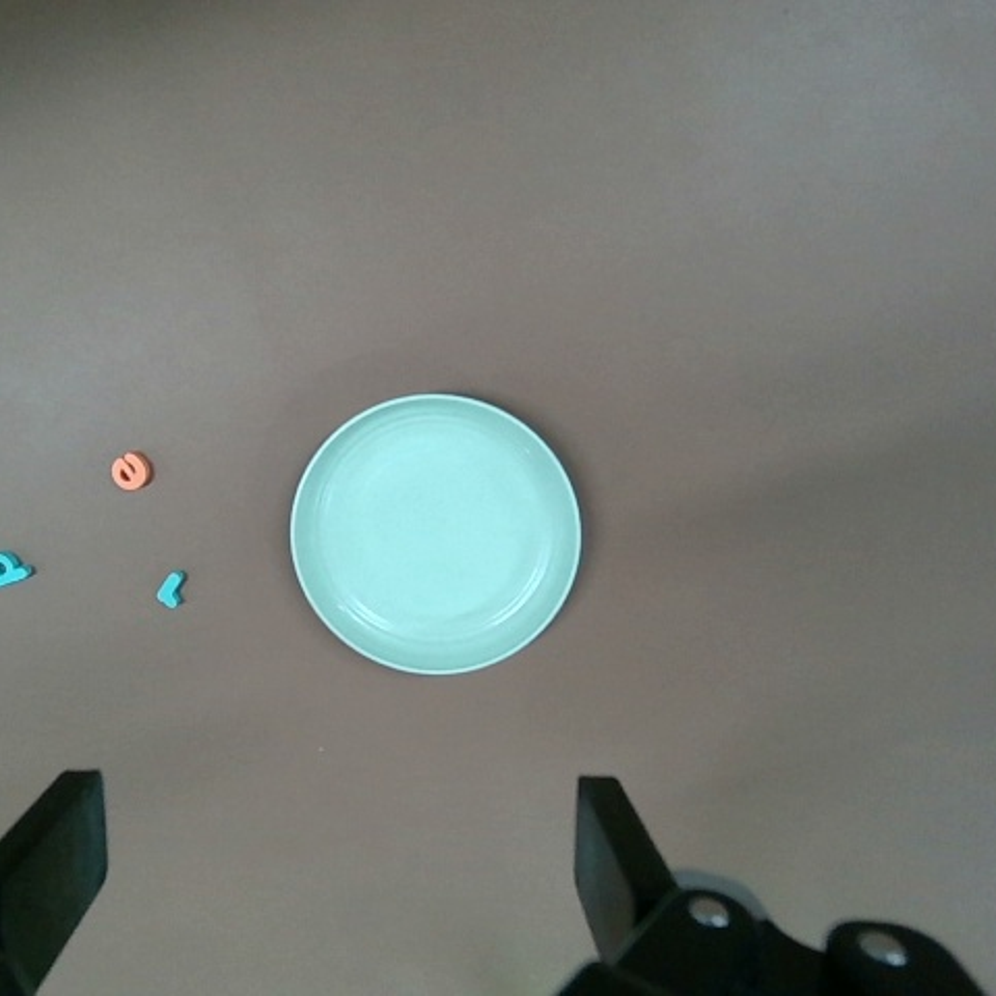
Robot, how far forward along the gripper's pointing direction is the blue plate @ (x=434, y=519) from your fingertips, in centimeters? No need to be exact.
around 41 cm
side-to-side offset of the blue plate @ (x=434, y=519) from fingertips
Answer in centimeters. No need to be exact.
4 cm to the right
